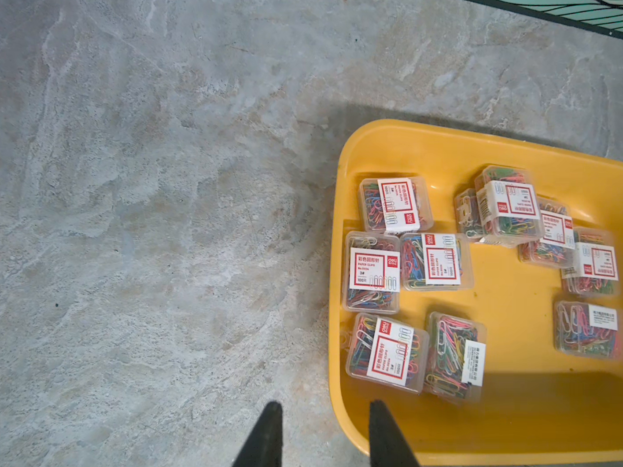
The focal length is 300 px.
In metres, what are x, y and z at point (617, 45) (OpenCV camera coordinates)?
(0.447, -0.257, 0.421)

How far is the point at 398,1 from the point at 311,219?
299 mm

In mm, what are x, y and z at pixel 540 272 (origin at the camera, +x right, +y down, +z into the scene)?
(258, 41, 320)

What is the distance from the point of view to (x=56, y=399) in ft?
0.765

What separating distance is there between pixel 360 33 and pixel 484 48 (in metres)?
0.167

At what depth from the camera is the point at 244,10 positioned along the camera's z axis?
34.2 centimetres

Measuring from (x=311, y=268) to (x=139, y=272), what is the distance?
150 millimetres

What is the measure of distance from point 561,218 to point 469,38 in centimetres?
24.3

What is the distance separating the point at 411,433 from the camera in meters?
0.225

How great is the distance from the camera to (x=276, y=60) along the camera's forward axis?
0.333 metres

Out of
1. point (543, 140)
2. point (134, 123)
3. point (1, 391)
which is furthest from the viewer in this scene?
point (543, 140)

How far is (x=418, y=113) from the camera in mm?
346

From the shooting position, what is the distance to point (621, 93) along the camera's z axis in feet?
1.306

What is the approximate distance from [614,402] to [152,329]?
472 millimetres

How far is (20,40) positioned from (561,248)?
57.1 centimetres

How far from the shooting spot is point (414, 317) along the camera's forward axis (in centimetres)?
29.2

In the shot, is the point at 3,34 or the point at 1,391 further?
the point at 3,34

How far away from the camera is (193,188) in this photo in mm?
286

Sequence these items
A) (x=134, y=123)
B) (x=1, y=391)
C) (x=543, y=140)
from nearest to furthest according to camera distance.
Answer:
(x=1, y=391) → (x=134, y=123) → (x=543, y=140)

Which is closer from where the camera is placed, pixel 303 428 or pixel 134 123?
pixel 303 428

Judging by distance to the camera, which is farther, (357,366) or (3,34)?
(3,34)

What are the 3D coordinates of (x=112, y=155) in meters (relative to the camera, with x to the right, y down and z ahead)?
(-0.182, -0.067, 0.282)

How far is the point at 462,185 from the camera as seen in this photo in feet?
1.074
